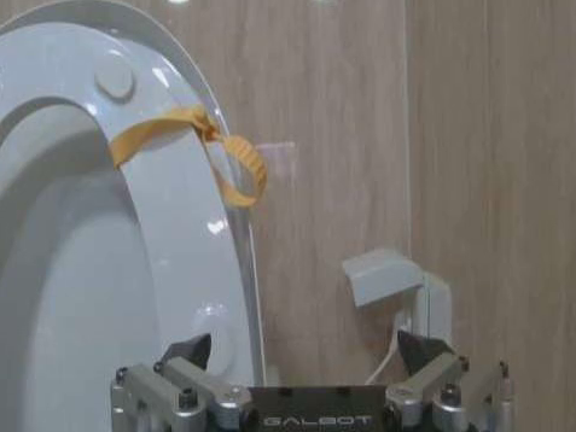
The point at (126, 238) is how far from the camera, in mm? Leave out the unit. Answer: 430
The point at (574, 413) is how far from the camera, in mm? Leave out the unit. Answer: 360
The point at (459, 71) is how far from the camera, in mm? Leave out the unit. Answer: 548
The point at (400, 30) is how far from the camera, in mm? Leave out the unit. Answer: 719
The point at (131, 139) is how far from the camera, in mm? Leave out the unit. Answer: 357
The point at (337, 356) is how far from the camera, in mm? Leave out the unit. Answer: 691
